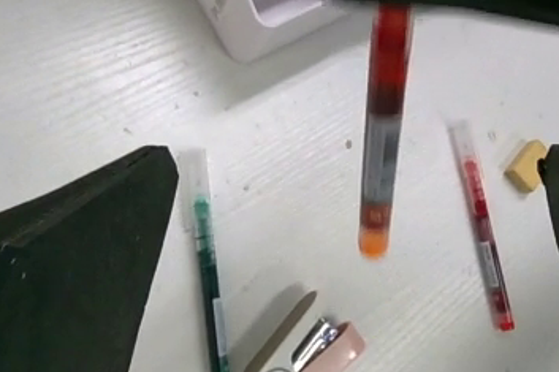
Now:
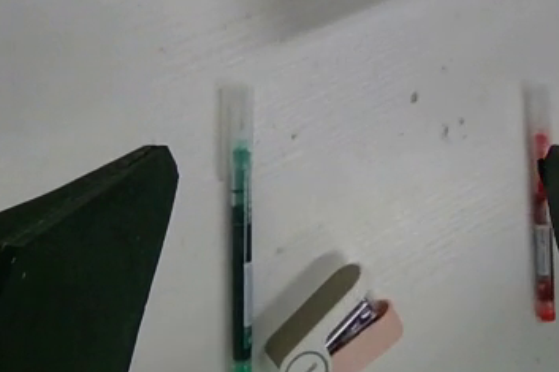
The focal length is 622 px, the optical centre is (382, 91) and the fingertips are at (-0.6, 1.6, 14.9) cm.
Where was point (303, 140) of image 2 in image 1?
[254, 190]
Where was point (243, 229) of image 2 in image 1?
[210, 269]
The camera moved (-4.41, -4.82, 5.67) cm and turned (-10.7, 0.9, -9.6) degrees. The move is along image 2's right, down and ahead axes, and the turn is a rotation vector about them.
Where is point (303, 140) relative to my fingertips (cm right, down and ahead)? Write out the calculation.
Match in image 1: (254, 190)
Lens distortion: small
Corrected for the turn = (254, 190) rotated by (10.7, -0.9, 9.6) degrees = (240, 50)
Disparity in y = 50 - 140 = -90 px
Pixels from centre = 50 - 91 = -41 px
Depth = (focal length * move down - pixels from centre * move ahead) / disparity = (622 * (-4.82) - (-41) * 5.67) / (-90) = (-2998.04 - (-232.47)) / (-90) = -2765.57 / (-90) = 30.7 cm
Right of the camera = (x - centre x) * depth / focal length = (303 - 382) * 30.7 / 622 = -3.9 cm
Down from the camera = (y - centre y) * depth / focal length = (140 - 91) * 30.7 / 622 = 2.4 cm
From the fingertips = (right, down, depth) - fingertips = (-3.9, 2.4, 30.7) - (-0.6, 1.6, 14.9) = (-3.3, 0.8, 15.8) cm
Between the fingers? no
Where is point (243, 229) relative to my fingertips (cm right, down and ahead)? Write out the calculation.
Match in image 1: (210, 269)
Lens distortion: small
Corrected for the turn = (210, 269) rotated by (10.7, -0.9, 9.6) degrees = (188, 119)
Disparity in y = 119 - 229 = -110 px
Pixels from centre = 119 - 91 = 28 px
Depth = (focal length * move down - pixels from centre * move ahead) / disparity = (622 * (-4.82) - 28 * 5.67) / (-110) = (-2998.04 - 158.76) / (-110) = -3156.8 / (-110) = 28.7 cm
Right of the camera = (x - centre x) * depth / focal length = (243 - 382) * 28.7 / 622 = -6.4 cm
Down from the camera = (y - centre y) * depth / focal length = (229 - 91) * 28.7 / 622 = 6.4 cm
From the fingertips = (right, down, depth) - fingertips = (-6.4, 6.4, 28.7) - (-0.6, 1.6, 14.9) = (-5.8, 4.8, 13.8) cm
Between the fingers? no
